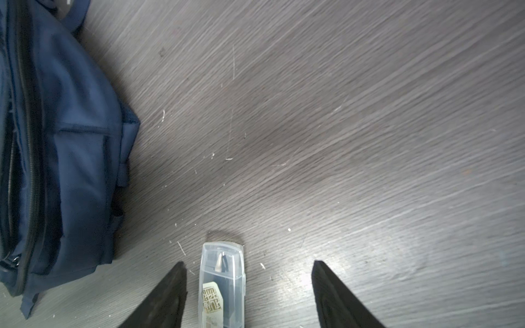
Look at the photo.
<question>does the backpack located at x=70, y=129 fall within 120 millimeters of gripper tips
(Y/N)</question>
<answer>N.</answer>
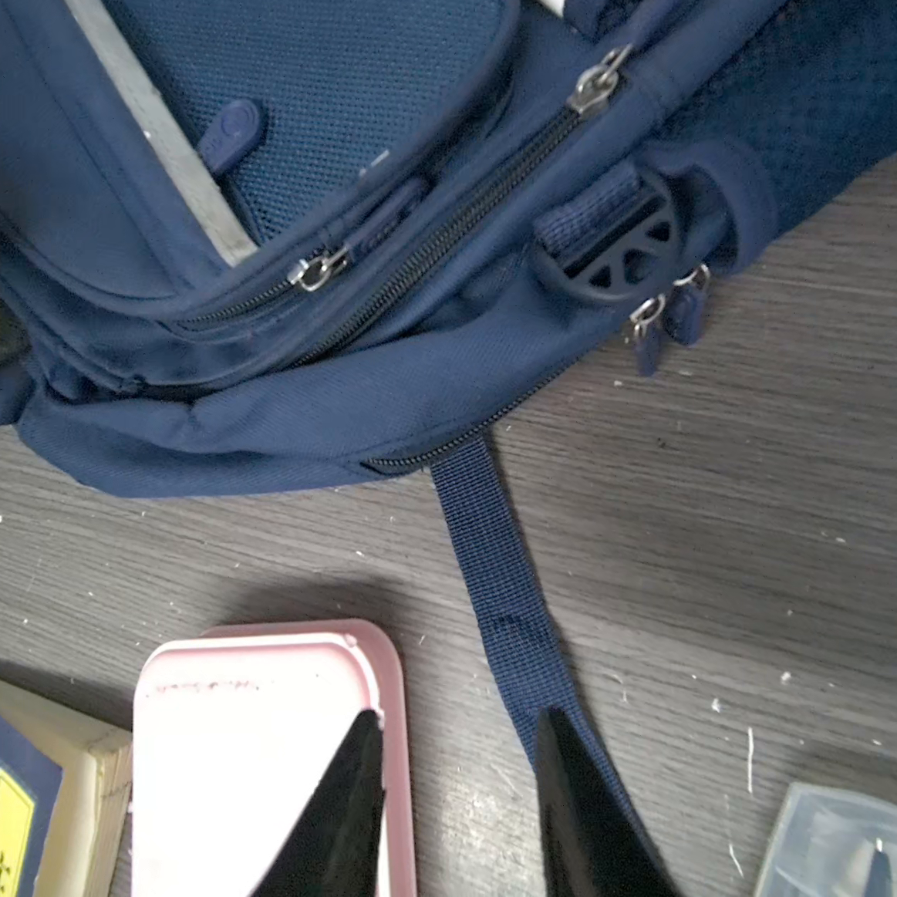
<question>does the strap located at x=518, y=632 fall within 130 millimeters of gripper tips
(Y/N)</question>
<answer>Y.</answer>
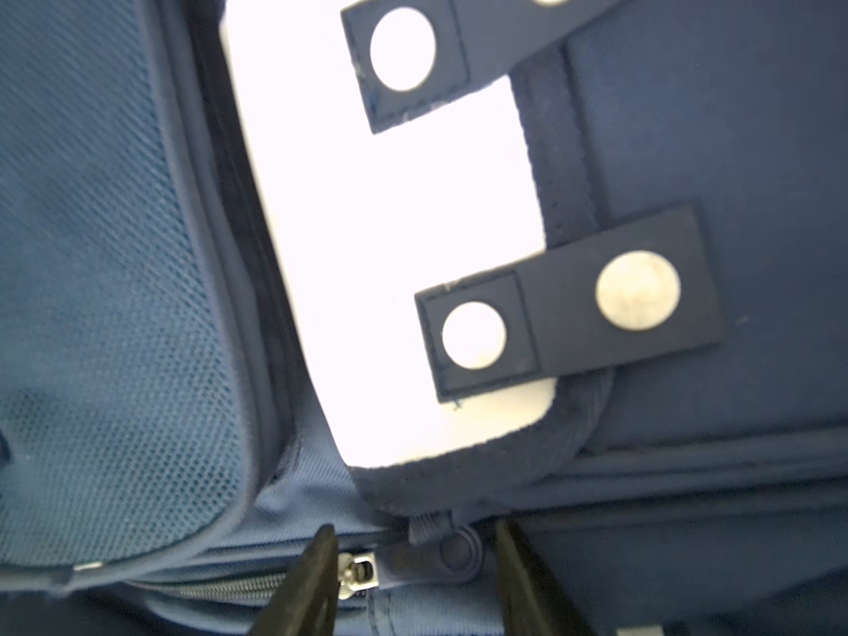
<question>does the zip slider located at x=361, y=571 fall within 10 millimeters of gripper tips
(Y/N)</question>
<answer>N.</answer>
